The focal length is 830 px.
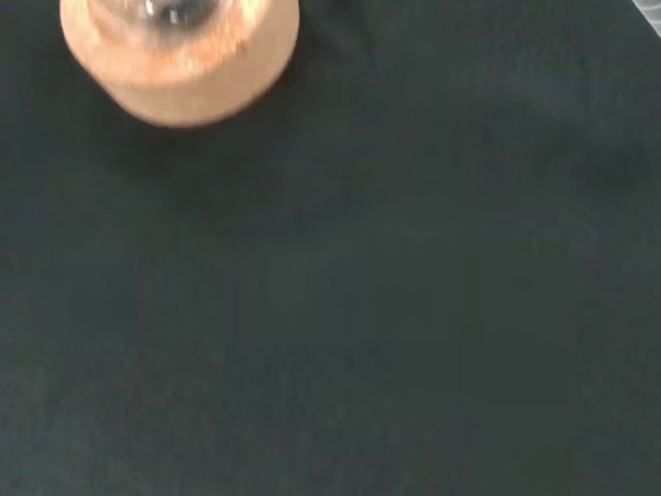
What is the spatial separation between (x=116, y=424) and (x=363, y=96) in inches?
5.37

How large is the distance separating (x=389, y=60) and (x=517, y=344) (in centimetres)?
10.7

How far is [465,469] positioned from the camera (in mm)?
243

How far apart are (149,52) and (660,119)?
16.3cm

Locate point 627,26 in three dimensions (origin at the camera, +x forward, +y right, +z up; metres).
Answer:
(0.275, 0.097, 0.072)

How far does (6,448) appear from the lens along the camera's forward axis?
10.72 inches

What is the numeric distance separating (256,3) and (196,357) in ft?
0.384

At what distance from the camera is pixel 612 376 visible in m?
0.243

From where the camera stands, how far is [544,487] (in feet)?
0.780

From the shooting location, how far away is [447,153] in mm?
274

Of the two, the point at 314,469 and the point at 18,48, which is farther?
the point at 18,48

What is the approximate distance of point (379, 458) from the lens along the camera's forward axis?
9.79 inches

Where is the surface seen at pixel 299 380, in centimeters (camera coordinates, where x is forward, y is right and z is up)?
(26.1, -1.0, -4.2)

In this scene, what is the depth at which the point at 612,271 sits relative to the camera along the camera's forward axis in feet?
0.826

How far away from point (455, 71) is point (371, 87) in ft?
0.095

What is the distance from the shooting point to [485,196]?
266 millimetres

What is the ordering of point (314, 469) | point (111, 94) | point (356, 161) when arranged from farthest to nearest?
point (111, 94)
point (356, 161)
point (314, 469)

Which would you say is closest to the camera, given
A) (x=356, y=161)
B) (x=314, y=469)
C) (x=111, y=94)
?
(x=314, y=469)

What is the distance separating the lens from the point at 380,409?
25.3 cm

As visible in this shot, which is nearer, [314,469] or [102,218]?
[314,469]

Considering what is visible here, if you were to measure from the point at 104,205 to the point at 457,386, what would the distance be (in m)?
0.138

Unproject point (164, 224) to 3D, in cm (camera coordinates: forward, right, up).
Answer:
(28.6, -5.7, 0.8)
